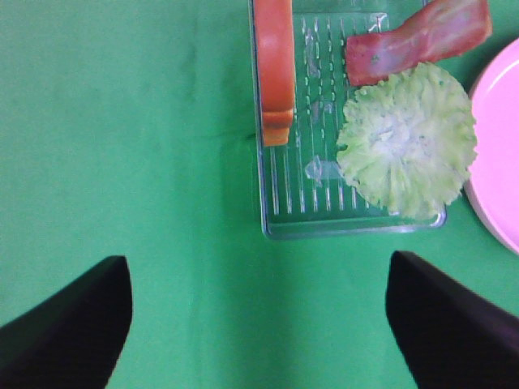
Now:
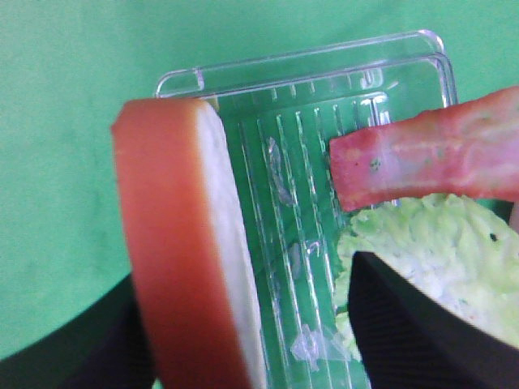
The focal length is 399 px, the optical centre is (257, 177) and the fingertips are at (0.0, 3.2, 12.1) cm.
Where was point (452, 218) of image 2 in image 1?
[419, 79]
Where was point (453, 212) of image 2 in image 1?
[419, 75]
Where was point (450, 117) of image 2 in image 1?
[422, 15]
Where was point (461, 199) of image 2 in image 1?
[424, 64]
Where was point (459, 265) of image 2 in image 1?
[421, 111]
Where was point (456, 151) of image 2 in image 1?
[425, 35]
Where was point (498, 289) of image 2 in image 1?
[442, 117]
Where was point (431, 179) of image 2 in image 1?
[410, 61]
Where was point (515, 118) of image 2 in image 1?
[457, 4]
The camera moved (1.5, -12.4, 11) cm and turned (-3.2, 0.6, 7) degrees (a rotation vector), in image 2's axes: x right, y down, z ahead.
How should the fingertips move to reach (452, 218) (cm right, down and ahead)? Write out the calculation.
Same point in image 1: (419, 79)
Lens distortion: small
Corrected for the turn = (419, 79) rotated by (3.2, -0.6, -7) degrees = (402, 36)
Disparity in y = 36 - 218 = -182 px
Pixels from centre = 36 - 177 = -141 px
Depth = (focal length * move down - pixels from centre * move ahead) / disparity = (399 * (-12.4) - (-141) * 11) / (-182) = (-4947.6 - (-1551)) / (-182) = -3396.6 / (-182) = 18.7 cm
Right of the camera = (x - centre x) * depth / focal length = (452 - 257) * 18.7 / 399 = 9.1 cm
Down from the camera = (y - centre y) * depth / focal length = (218 - 177) * 18.7 / 399 = 1.9 cm
From the fingertips = (right, down, depth) - fingertips = (9.1, 1.9, 18.7) - (0.0, 3.2, 12.1) = (9.1, -1.3, 6.6) cm
Between the fingers? no
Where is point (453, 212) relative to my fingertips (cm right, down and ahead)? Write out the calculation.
Same point in image 1: (419, 75)
Lens distortion: small
Corrected for the turn = (419, 75) rotated by (3.2, -0.6, -7) degrees = (402, 32)
Disparity in y = 32 - 212 = -180 px
Pixels from centre = 32 - 177 = -145 px
Depth = (focal length * move down - pixels from centre * move ahead) / disparity = (399 * (-12.4) - (-145) * 11) / (-180) = (-4947.6 - (-1595)) / (-180) = -3352.6 / (-180) = 18.6 cm
Right of the camera = (x - centre x) * depth / focal length = (453 - 257) * 18.6 / 399 = 9.1 cm
Down from the camera = (y - centre y) * depth / focal length = (212 - 177) * 18.6 / 399 = 1.6 cm
From the fingertips = (right, down, depth) - fingertips = (9.1, 1.6, 18.6) - (0.0, 3.2, 12.1) = (9.1, -1.6, 6.5) cm
Between the fingers? no
